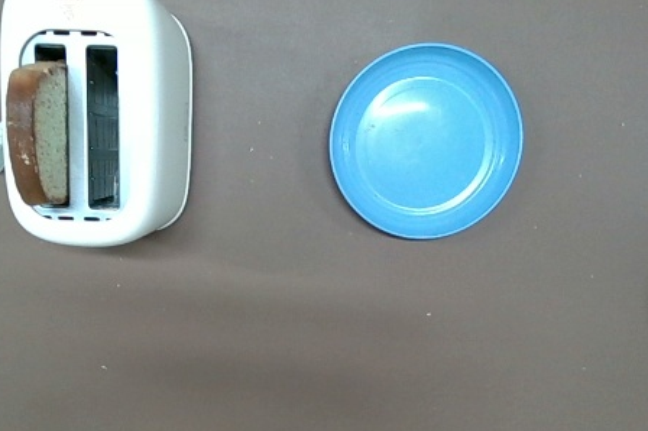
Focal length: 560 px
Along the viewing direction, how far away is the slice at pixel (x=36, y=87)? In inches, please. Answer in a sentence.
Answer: The slice at pixel (x=36, y=87) appears at a camera distance of 15.3 in.
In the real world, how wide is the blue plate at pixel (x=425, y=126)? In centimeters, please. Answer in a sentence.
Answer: The physical width of the blue plate at pixel (x=425, y=126) comes out to 19.6 cm.
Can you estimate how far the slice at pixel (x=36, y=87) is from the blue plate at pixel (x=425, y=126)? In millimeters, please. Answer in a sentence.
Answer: Between the blue plate at pixel (x=425, y=126) and the slice at pixel (x=36, y=87), the distance is 384 mm.
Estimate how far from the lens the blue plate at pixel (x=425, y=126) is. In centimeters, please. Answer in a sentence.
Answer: The camera sees the blue plate at pixel (x=425, y=126) at a depth of 58.6 cm.
